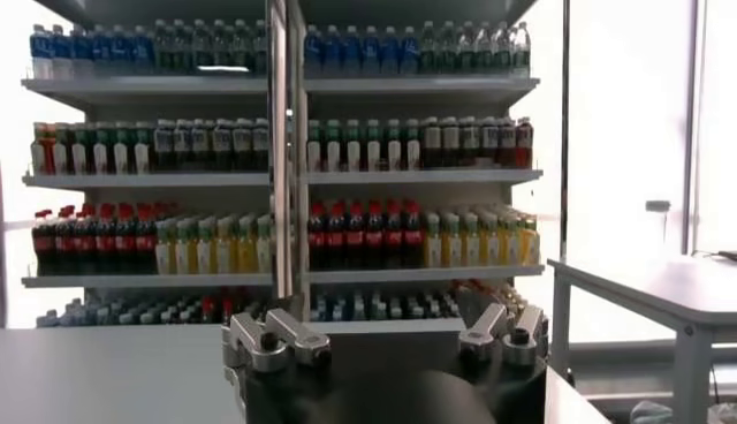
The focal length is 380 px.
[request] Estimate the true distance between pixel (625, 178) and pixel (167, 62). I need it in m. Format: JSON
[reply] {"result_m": 2.18}
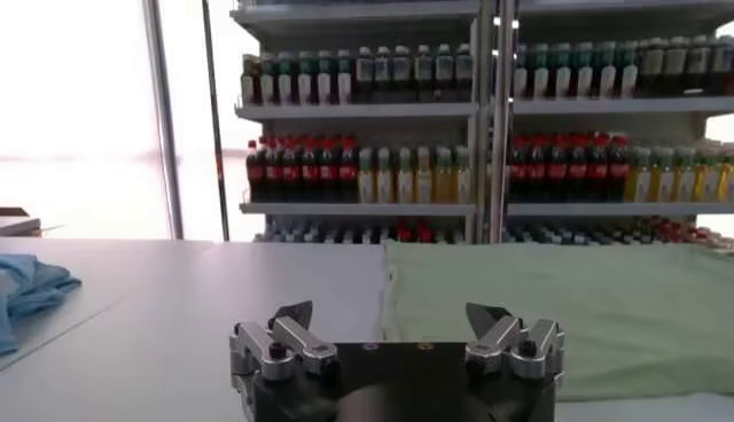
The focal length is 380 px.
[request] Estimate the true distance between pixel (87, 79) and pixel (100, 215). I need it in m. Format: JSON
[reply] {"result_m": 0.76}
